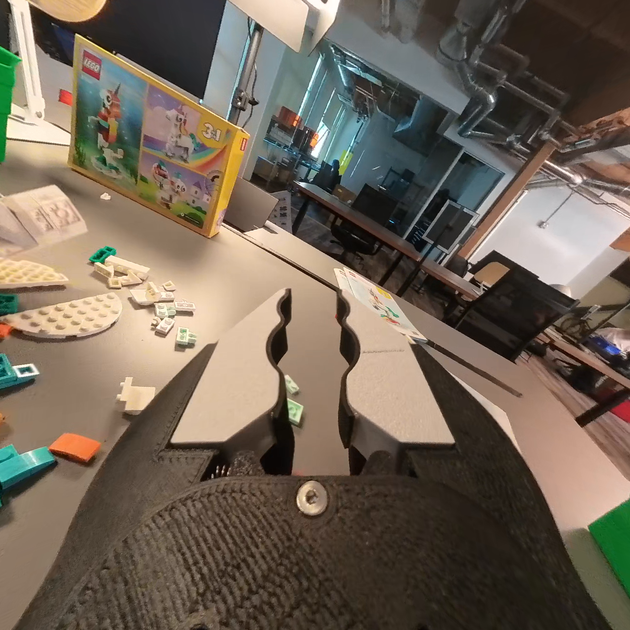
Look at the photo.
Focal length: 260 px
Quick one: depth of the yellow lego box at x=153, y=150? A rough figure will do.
0.33 meters

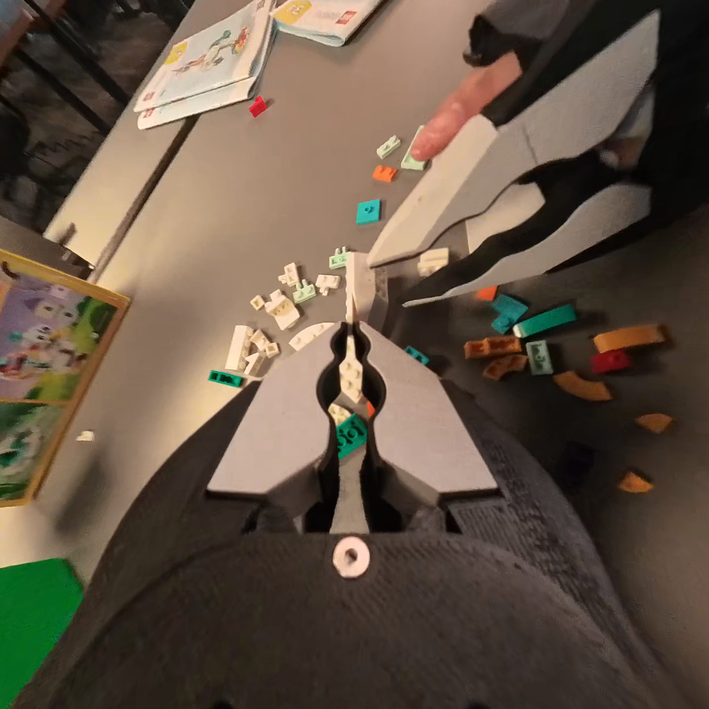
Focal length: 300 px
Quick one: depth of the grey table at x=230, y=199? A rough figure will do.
0.27 meters

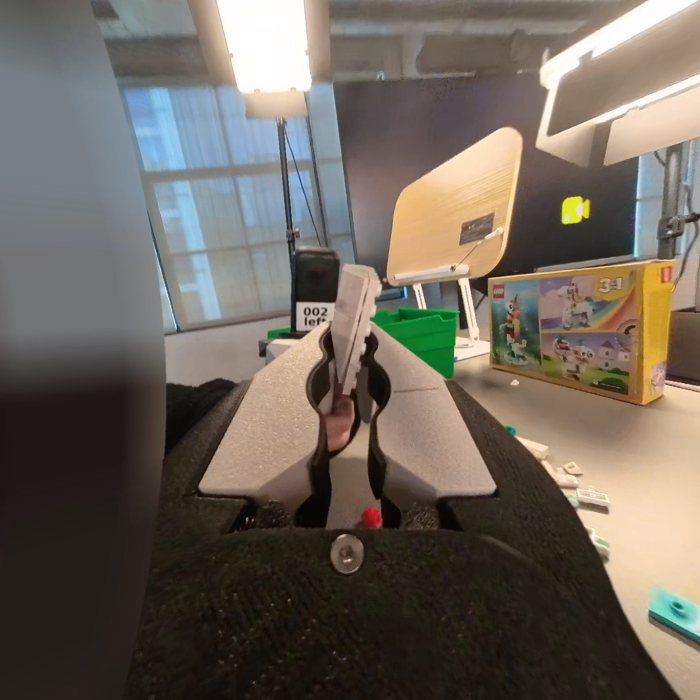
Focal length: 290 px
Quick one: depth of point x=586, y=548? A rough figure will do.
0.05 meters

